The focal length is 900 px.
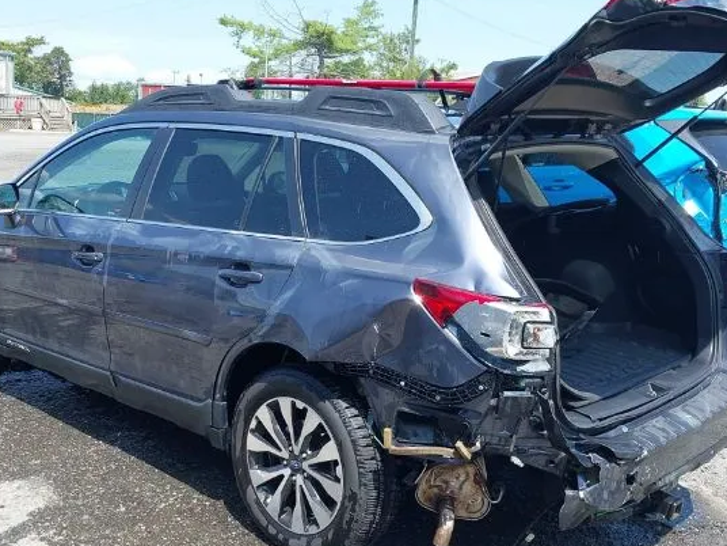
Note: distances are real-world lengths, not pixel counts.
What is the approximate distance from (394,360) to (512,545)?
124 centimetres

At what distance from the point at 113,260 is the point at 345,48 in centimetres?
4054

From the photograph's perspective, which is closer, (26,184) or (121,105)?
(26,184)

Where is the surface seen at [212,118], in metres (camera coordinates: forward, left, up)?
(4.21, 0.71, 0.72)

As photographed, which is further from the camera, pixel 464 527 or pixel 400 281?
pixel 464 527

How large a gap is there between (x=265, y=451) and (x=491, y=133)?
1.58 m

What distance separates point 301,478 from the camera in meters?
3.57

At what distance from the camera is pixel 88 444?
186 inches

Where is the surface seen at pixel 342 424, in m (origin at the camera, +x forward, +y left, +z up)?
(3.35, 0.08, -0.57)

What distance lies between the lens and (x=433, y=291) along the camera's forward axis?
3.13m

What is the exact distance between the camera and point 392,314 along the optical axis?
319 cm

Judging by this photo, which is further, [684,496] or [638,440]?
[684,496]

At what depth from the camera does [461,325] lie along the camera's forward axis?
308 centimetres

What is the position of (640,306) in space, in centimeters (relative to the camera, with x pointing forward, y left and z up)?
(457, -139, -17)

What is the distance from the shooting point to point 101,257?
14.2 ft

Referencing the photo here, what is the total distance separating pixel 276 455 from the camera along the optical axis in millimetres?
3668

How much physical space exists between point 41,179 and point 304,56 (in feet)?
133

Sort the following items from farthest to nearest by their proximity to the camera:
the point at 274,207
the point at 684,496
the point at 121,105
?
the point at 121,105
the point at 684,496
the point at 274,207

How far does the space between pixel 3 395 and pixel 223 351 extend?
234 centimetres

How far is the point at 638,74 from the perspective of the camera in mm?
3626

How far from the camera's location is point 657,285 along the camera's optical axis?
4.48m

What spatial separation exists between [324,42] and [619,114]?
4084cm

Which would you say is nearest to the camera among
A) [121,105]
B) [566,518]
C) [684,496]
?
[566,518]
